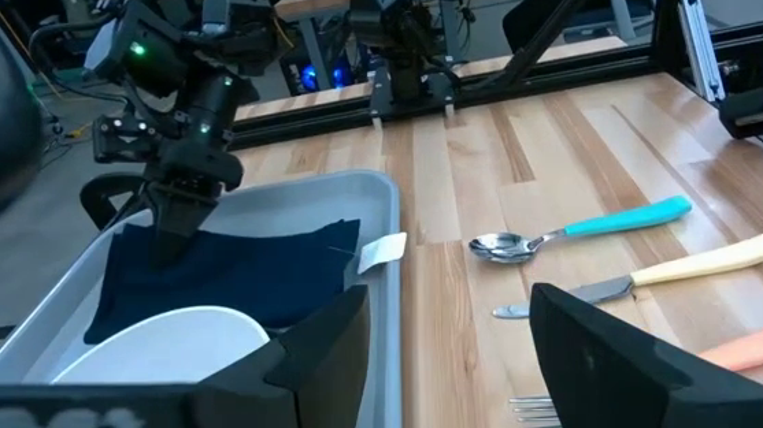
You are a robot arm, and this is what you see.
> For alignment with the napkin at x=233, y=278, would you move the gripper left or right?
left
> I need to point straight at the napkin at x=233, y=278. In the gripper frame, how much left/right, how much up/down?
left 184 mm; down 136 mm
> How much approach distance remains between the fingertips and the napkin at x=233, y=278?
285 mm
